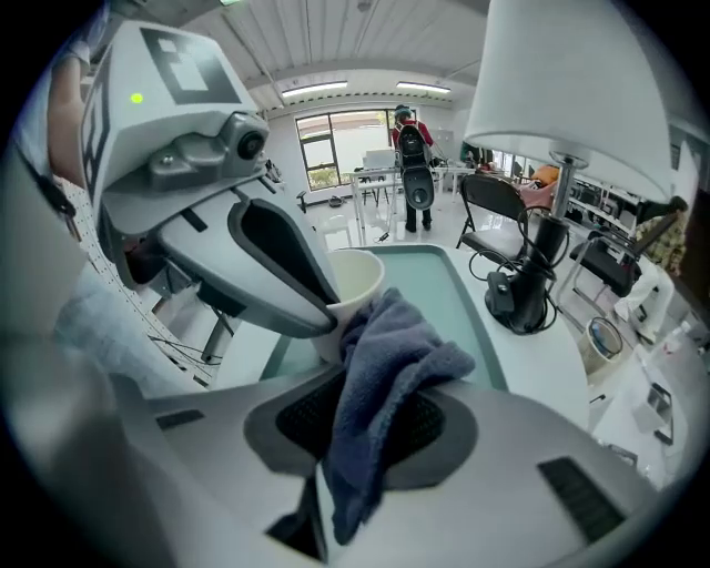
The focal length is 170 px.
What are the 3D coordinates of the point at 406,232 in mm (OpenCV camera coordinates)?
(642, -665, 2202)

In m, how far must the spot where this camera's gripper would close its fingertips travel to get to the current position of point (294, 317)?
0.050

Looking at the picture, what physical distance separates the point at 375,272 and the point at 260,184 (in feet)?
0.379

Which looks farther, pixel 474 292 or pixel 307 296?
pixel 474 292

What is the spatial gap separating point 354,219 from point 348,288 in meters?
2.890

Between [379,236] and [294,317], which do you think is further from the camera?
[379,236]

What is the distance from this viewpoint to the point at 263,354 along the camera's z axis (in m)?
0.177

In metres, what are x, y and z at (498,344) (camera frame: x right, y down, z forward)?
(0.151, 0.069, 0.145)

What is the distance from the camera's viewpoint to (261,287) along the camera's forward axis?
0.232 ft

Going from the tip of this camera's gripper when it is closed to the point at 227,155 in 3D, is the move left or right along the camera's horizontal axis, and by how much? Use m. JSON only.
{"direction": "left", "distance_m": 0.063}

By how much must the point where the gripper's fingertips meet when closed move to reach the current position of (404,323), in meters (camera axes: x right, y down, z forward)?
(0.034, -0.028, -0.010)

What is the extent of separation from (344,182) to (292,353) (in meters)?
4.589

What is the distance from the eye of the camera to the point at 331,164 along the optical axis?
3.691 metres

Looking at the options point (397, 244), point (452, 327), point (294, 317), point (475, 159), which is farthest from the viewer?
point (475, 159)

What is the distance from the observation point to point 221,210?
6.6cm

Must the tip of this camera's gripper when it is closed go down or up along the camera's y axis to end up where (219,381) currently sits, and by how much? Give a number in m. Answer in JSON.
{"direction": "down", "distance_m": 0.069}

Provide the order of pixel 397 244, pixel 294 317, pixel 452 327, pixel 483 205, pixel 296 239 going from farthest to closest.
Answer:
pixel 483 205, pixel 397 244, pixel 452 327, pixel 296 239, pixel 294 317

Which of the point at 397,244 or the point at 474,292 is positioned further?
the point at 397,244

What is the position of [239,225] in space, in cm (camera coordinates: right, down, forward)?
(-6.2, -2.8, 7.3)

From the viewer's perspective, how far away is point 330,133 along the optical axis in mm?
3272

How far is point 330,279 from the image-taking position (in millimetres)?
114

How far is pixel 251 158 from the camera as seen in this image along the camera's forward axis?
0.247 ft

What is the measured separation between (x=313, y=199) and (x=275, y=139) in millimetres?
1829

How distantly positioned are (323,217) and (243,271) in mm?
3351

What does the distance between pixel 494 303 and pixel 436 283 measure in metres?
0.095

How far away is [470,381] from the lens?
13.0cm

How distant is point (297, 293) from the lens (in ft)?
0.283
